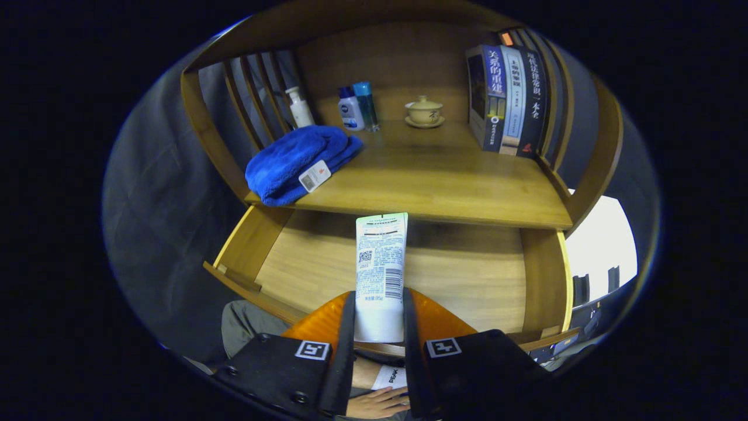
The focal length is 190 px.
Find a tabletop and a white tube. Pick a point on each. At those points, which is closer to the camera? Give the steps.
Tabletop: at (444, 182), depth ≈ 24.5 cm
White tube: at (380, 274), depth ≈ 13.4 cm
Depths: 13.4 < 24.5
Closer: white tube
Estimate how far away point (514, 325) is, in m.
0.200
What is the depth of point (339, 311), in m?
0.111
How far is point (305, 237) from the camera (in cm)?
37.9
